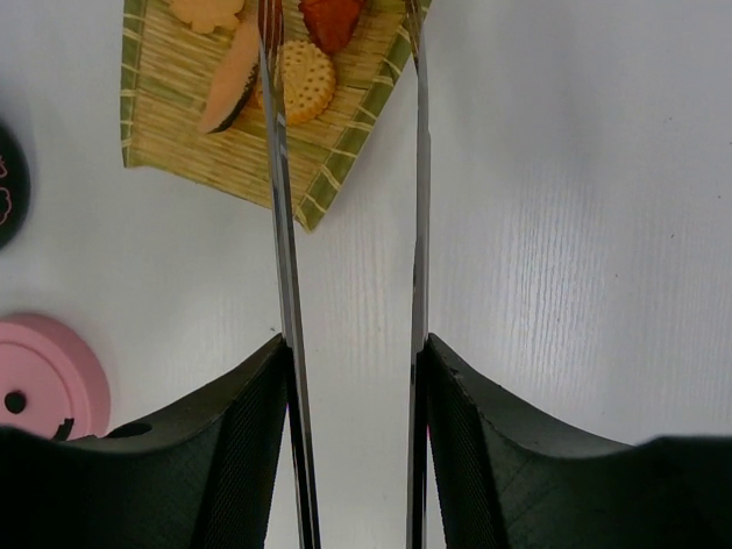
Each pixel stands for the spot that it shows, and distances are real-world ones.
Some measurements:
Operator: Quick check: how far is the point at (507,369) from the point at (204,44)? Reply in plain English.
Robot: It comes to 0.270 m.
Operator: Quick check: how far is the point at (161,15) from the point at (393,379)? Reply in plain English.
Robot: It comes to 0.260 m.
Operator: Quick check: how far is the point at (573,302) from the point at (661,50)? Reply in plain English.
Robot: It comes to 0.147 m.
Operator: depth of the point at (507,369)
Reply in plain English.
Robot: 0.287 m, roughly.
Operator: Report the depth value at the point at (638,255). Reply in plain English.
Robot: About 0.265 m.
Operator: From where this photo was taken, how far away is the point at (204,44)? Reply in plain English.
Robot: Roughly 0.268 m.
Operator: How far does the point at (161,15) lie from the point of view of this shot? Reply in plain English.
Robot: Somewhere near 0.260 m.
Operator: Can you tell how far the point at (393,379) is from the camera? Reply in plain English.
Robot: Its depth is about 0.299 m.
